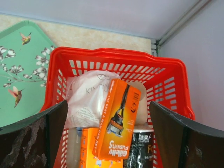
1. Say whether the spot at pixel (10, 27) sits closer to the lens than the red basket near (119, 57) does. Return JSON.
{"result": false}
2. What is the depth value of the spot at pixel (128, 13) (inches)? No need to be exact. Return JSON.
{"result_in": 20}
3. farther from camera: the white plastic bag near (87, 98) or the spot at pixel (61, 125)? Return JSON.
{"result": "white plastic bag near (87, 98)"}
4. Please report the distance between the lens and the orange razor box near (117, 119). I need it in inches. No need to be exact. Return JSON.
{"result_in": 12}
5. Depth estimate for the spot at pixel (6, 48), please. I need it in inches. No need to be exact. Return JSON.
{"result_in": 19}
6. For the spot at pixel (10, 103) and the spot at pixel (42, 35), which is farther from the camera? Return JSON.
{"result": "spot at pixel (42, 35)"}
